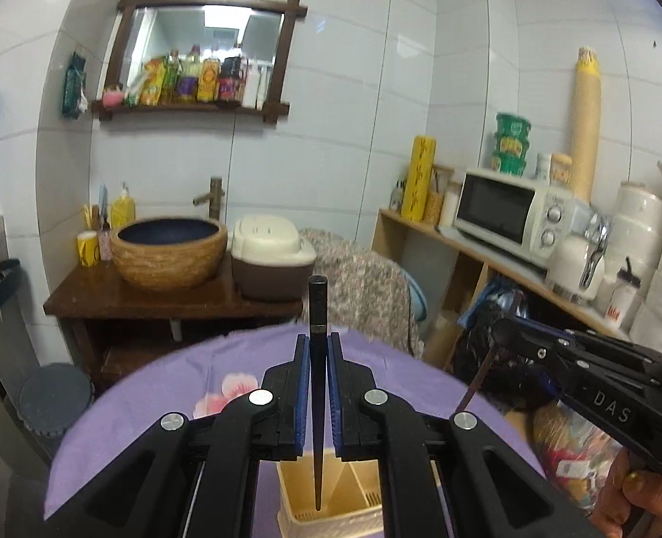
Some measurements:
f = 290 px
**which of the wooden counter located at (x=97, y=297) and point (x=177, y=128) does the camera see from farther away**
Point (x=177, y=128)

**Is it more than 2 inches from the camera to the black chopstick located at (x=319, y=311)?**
Yes

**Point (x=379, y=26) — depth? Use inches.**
37.3 inches

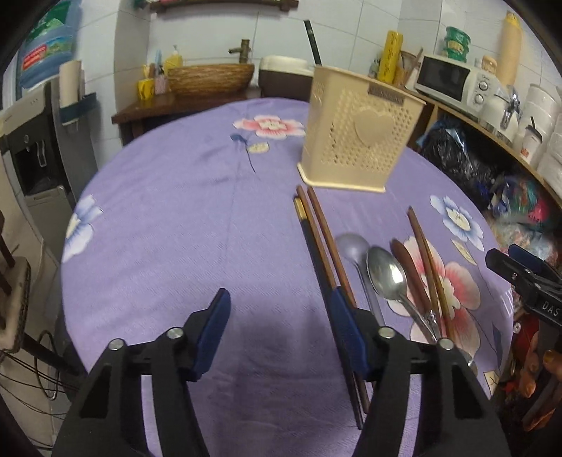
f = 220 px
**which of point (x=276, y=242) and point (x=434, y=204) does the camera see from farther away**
Point (x=434, y=204)

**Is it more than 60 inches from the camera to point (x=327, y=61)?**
No

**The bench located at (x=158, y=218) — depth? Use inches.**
7.7 inches

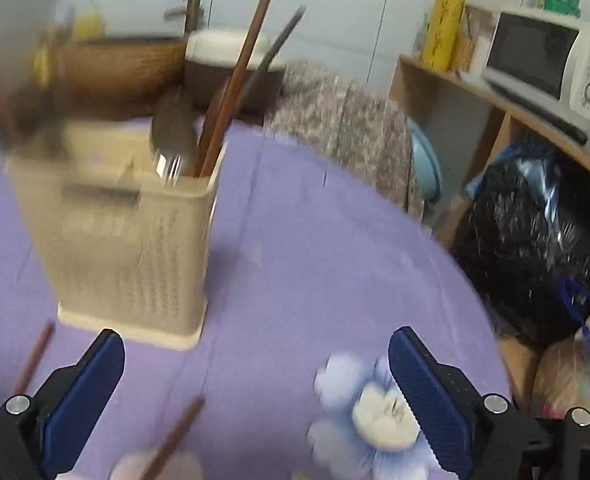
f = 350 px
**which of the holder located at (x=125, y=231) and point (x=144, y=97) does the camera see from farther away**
Point (x=144, y=97)

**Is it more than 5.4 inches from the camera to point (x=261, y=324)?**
Yes

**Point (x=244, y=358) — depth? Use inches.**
10.9 inches

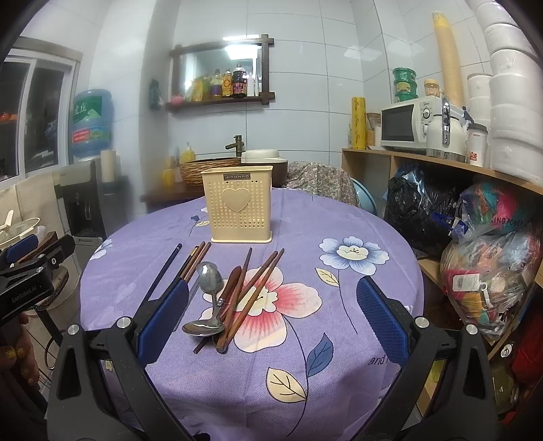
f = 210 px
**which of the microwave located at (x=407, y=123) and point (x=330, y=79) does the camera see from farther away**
Point (x=330, y=79)

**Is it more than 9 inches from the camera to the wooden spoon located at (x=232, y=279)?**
Yes

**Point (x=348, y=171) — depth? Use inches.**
57.0 inches

